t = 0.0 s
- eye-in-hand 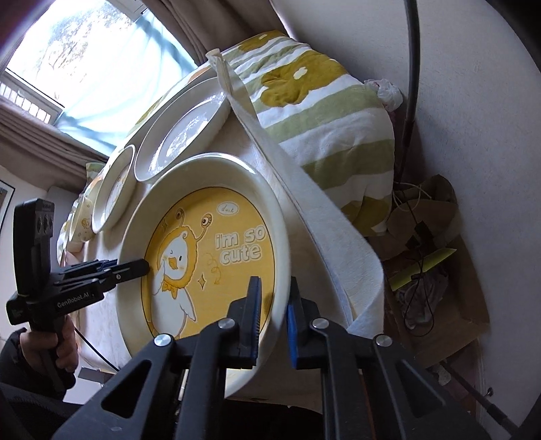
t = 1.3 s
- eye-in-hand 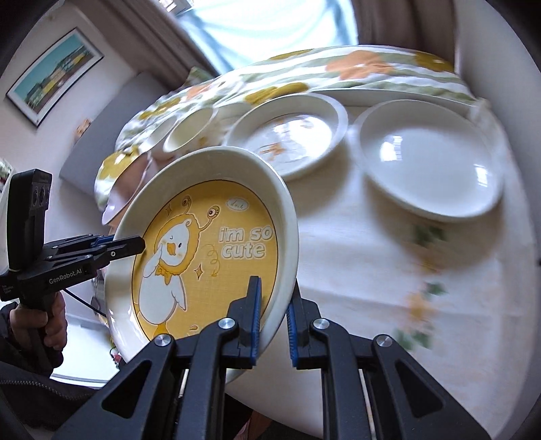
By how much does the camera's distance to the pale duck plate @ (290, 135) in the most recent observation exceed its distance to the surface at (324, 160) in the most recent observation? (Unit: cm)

That's about 3.6 cm.

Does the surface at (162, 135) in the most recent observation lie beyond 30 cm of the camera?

yes

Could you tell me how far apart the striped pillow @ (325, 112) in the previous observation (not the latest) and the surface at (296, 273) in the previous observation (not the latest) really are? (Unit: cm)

Around 37.7 cm.

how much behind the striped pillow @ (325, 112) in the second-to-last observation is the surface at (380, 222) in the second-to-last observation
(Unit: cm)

About 13.2 cm further away.

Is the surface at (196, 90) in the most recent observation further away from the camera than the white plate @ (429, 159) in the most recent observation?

yes

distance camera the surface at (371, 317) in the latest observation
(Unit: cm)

The depth is 14.1 cm.

